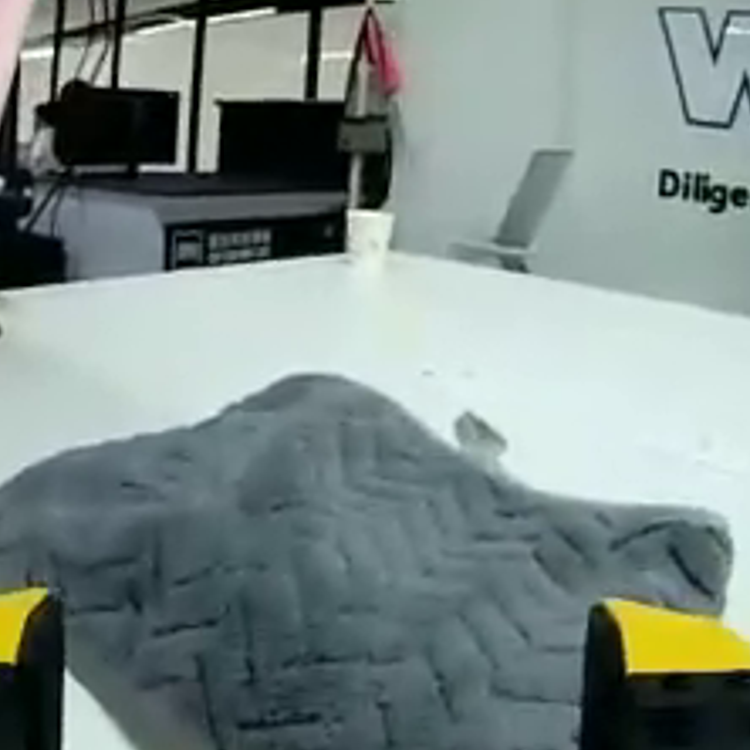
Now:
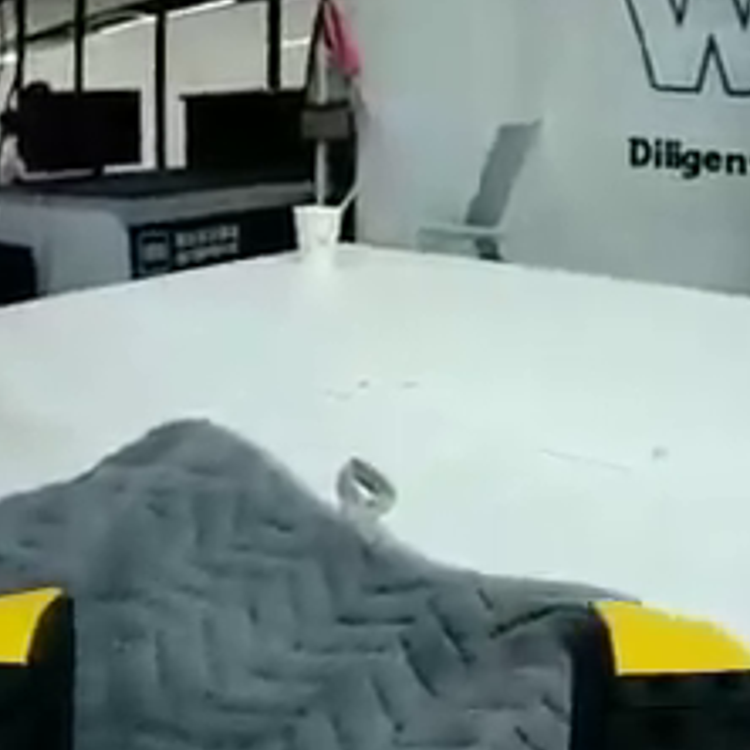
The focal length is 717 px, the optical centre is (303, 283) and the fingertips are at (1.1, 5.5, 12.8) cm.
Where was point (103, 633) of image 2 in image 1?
[281, 536]
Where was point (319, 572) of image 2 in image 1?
[452, 498]
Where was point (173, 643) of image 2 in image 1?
[351, 543]
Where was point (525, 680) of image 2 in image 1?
[644, 582]
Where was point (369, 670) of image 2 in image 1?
[513, 571]
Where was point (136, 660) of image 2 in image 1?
[323, 554]
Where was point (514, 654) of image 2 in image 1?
[631, 563]
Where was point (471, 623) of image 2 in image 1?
[591, 538]
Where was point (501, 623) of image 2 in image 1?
[618, 538]
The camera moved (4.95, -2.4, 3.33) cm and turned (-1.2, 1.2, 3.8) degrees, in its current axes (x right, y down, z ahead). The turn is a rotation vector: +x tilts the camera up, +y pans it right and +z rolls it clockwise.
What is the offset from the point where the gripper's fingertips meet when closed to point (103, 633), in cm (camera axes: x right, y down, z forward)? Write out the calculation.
Same point in image 1: (281, 536)
Lens distortion: too large to triangulate
Depth by eye ≈ 17.4 cm
Right of the camera ≈ -5.5 cm
Down from the camera ≈ 9.6 cm
Offset = (right, down, depth) - fingertips = (-5.5, 9.6, 17.4) - (1.1, 5.5, 12.8) = (-6.6, 4.1, 4.6) cm
Between the fingers? no
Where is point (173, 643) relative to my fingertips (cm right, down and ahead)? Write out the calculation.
Same point in image 1: (351, 543)
Lens distortion: too large to triangulate
Depth by eye ≈ 17.5 cm
Right of the camera ≈ -3.5 cm
Down from the camera ≈ 9.8 cm
Offset = (right, down, depth) - fingertips = (-3.5, 9.8, 17.5) - (1.1, 5.5, 12.8) = (-4.6, 4.3, 4.7) cm
Between the fingers? no
